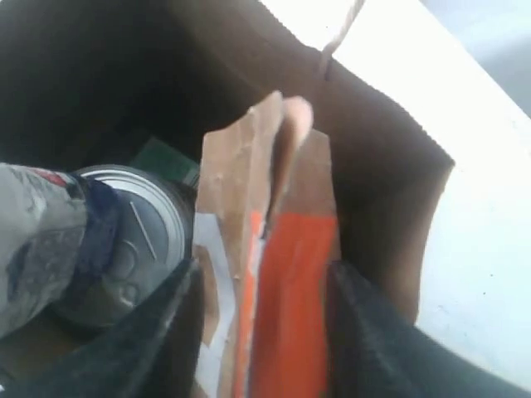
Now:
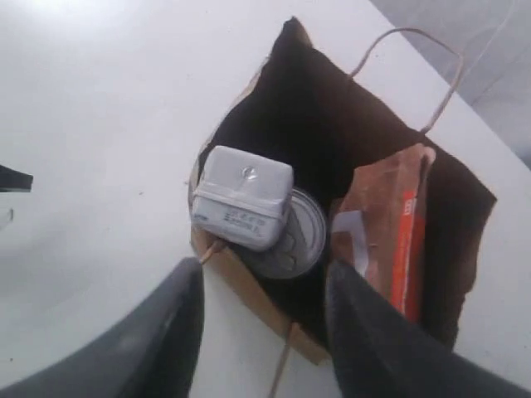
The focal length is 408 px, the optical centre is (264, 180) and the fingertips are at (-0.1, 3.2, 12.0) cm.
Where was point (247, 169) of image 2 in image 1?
out of view
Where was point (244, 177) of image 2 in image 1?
out of view
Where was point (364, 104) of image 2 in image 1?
[232, 10]
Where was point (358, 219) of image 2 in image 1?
[216, 229]
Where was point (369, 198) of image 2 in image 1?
[225, 196]
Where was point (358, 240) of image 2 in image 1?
[218, 264]
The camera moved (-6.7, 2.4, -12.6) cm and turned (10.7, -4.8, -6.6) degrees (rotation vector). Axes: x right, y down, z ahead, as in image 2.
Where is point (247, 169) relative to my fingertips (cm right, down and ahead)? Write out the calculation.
Same point in image 1: out of view, so can't triangulate
Estimated depth ≈ 22.2 cm
Right of the camera = (x − centre x) × depth / focal length = (247 − 264) × 22.2 / 408 = -0.9 cm
Down from the camera = (y − centre y) × depth / focal length = (169 − 180) × 22.2 / 408 = -0.6 cm
Offset = (right, down, depth) − fingertips = (-0.9, -0.6, 22.2) − (-0.1, 3.2, 12.0) = (-0.8, -3.8, 10.2) cm
Between the fingers? no
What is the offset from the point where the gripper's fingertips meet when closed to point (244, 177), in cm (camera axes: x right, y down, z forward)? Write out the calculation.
Same point in image 1: out of view, so can't triangulate
Estimated depth ≈ 22.1 cm
Right of the camera = (x − centre x) × depth / focal length = (244 − 264) × 22.1 / 408 = -1.1 cm
Down from the camera = (y − centre y) × depth / focal length = (177 − 180) × 22.1 / 408 = -0.2 cm
Offset = (right, down, depth) − fingertips = (-1.1, -0.2, 22.1) − (-0.1, 3.2, 12.0) = (-1.0, -3.4, 10.1) cm
Between the fingers? no
